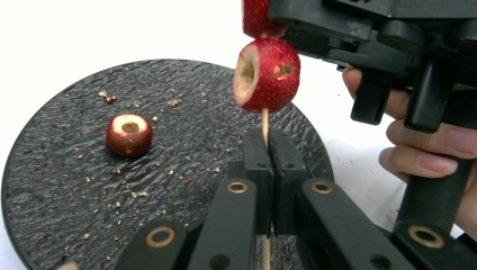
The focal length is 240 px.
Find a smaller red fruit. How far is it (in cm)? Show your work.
Position in the image: (129, 129)
Opposite edges: (129, 114), (129, 156)
Size in the image = 156 - 114 = 42 px
Physical size ~ 3.0 cm
Depth = focal length * physical size / size in the image = 240 * 3.0 / 42 = 17.1 cm
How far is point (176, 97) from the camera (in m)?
0.216
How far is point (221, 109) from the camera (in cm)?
21.9
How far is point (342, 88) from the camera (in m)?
0.318
